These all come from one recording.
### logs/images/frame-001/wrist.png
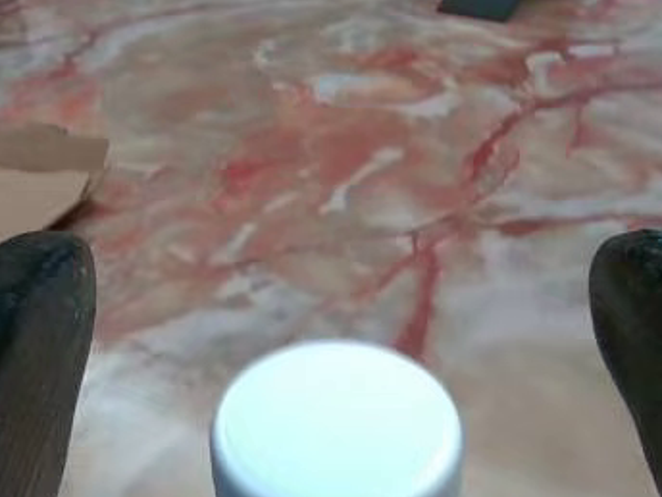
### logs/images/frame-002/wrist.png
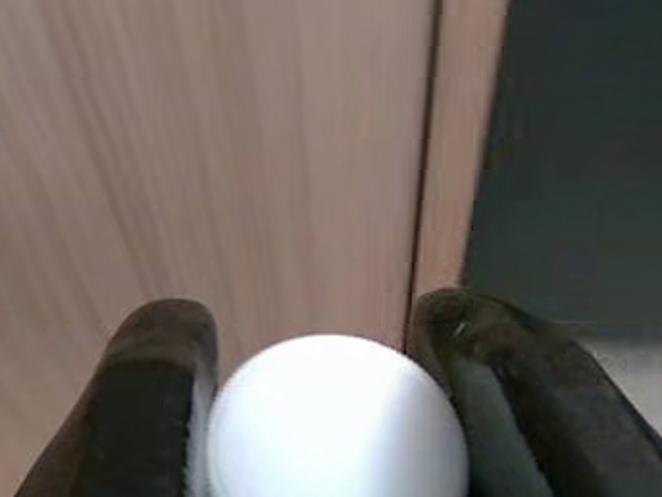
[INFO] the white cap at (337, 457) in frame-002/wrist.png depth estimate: 7.6 cm
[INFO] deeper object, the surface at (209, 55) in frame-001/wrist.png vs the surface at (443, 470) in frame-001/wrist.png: the surface at (209, 55) in frame-001/wrist.png
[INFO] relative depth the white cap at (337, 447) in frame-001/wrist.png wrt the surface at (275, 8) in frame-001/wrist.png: -64.1 cm
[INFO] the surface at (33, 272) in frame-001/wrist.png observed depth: 8.1 cm
